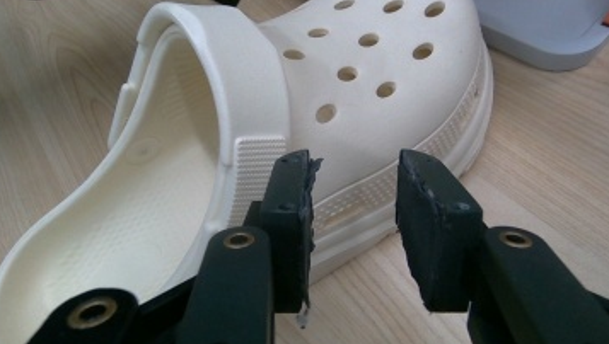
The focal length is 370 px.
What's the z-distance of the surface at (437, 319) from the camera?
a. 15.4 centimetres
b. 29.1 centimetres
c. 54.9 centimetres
a

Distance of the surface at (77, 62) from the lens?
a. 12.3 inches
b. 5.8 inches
a

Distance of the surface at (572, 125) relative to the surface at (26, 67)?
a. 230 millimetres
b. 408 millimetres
b

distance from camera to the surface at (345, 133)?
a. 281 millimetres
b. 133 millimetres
b

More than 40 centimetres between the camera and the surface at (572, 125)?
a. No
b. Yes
a

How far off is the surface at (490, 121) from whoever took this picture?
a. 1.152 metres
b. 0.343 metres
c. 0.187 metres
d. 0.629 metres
c

